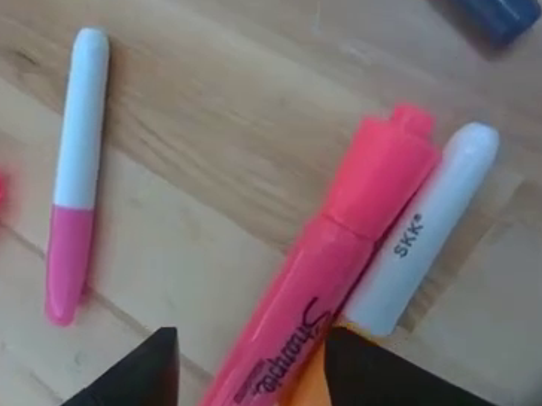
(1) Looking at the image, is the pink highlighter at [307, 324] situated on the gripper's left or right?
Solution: Right
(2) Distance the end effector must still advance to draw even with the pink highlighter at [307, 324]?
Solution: 8 millimeters
